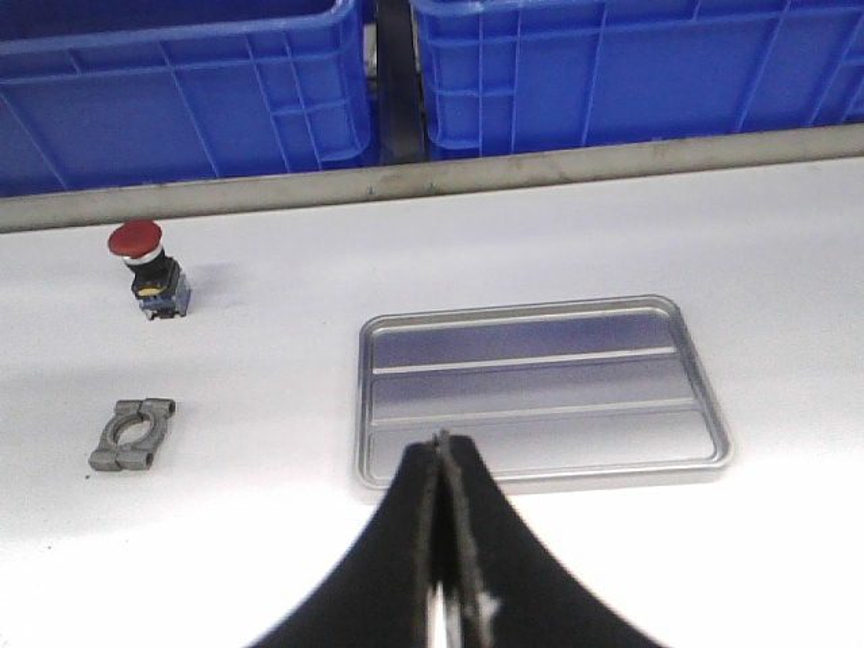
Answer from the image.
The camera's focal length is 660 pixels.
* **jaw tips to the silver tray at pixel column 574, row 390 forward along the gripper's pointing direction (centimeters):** 30.4
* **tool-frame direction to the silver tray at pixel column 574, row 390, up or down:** down
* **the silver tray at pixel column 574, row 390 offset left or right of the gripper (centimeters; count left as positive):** -9.8
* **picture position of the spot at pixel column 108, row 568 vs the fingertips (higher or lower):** lower
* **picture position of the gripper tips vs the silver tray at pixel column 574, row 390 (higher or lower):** lower
